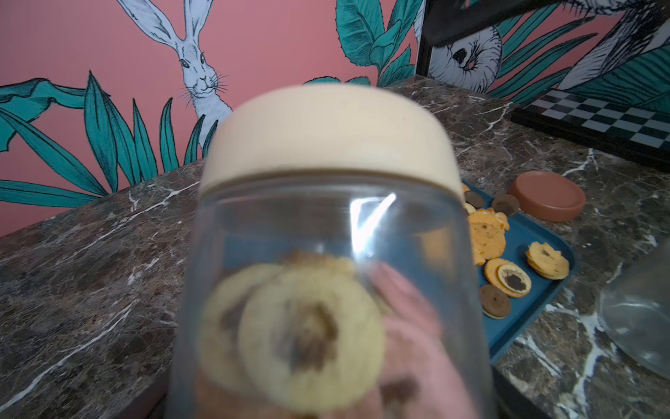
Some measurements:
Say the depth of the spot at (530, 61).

Close to 564 millimetres.

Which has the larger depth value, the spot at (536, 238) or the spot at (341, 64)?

The spot at (341, 64) is the farther one.

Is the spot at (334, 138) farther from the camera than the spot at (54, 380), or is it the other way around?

The spot at (54, 380) is further.

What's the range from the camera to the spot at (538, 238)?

I'd estimate 300 millimetres.

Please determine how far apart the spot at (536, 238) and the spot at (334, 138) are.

Just about 373 millimetres.

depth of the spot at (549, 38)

It's about 521 millimetres away.

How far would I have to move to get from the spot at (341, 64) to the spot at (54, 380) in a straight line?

Just about 738 millimetres.

